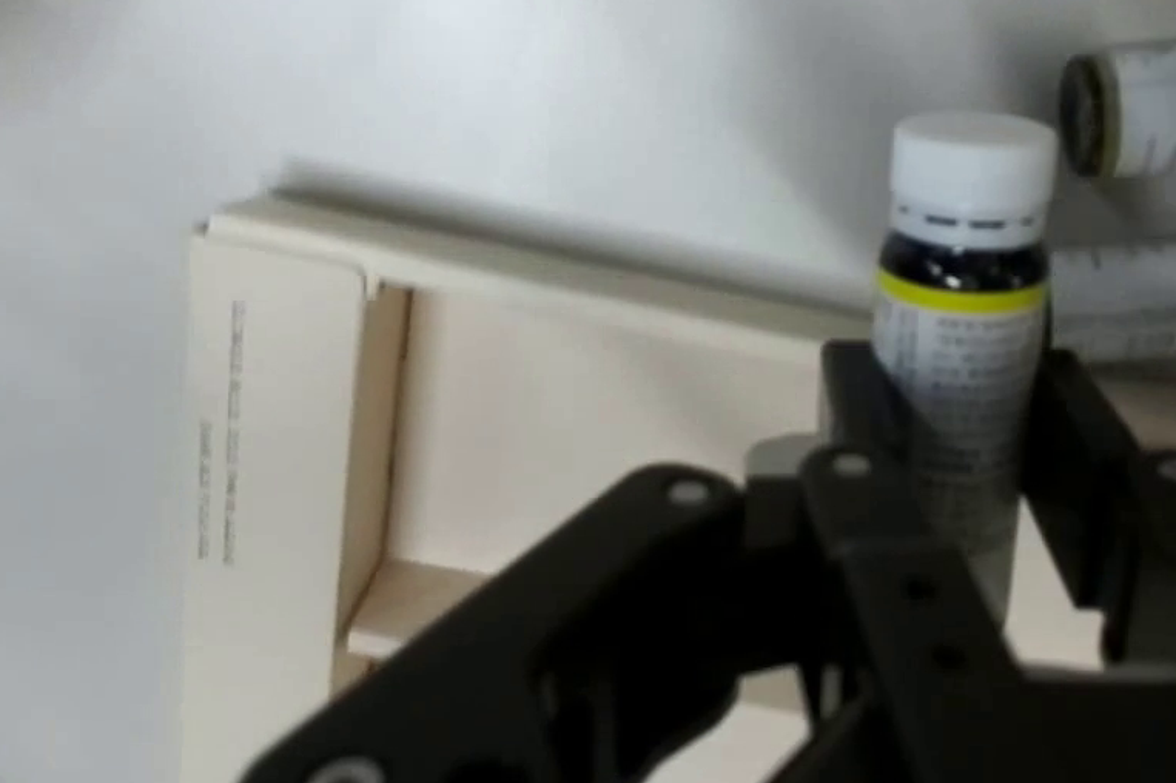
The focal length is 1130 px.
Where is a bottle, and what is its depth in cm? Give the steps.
Position in the image: (968, 211)
Endpoints: (875, 355), (1037, 368)
Size in pixels = sqrt((1037 - 875)^2 + (368 - 355)^2) = 163 px
Actual size ≈ 2.2 cm
Distance from the camera = focal length * actual size / size in pixels = 1130 * 2.2 / 163 = 15.3 cm
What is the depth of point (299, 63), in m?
0.235
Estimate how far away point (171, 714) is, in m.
0.298
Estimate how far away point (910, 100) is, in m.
0.234
